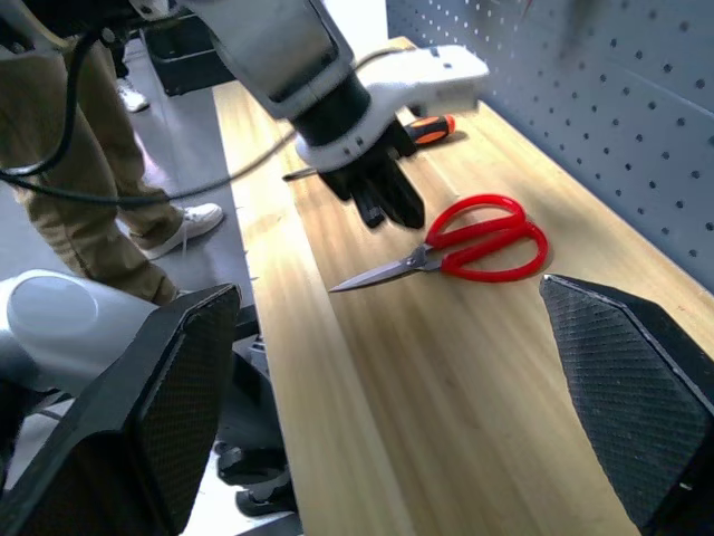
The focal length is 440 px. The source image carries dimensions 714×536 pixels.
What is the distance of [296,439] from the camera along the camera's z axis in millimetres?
251

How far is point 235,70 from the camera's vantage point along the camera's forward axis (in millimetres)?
220

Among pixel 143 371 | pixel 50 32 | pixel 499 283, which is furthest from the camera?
pixel 499 283

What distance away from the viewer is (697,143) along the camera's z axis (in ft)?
0.887

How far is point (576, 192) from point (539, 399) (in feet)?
0.660

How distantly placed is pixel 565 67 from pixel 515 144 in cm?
8.6

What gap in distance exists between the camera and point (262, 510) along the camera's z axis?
0.745 meters

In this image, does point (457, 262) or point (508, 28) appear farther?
point (508, 28)

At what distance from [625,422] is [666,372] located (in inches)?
0.56

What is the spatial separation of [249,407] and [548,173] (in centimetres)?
36.9

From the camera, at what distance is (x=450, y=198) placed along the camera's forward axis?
384mm

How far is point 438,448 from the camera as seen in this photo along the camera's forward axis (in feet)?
0.782

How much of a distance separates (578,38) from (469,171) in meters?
0.131

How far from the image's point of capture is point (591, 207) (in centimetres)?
35.6

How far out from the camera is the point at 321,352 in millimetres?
290

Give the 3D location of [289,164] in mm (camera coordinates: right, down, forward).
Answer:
(-65, -103, 454)

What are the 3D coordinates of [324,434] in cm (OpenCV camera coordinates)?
(-1.7, 9.8, 25.1)

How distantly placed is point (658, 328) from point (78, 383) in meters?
0.355

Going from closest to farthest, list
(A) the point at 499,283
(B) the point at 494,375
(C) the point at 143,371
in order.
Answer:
1. (C) the point at 143,371
2. (B) the point at 494,375
3. (A) the point at 499,283

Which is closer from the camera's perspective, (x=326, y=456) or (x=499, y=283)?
(x=326, y=456)

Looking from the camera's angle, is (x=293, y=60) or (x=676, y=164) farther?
(x=676, y=164)

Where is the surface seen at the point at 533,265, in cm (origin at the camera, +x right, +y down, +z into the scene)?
(12.9, 0.0, 31.4)

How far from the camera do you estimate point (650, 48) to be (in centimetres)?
27.8
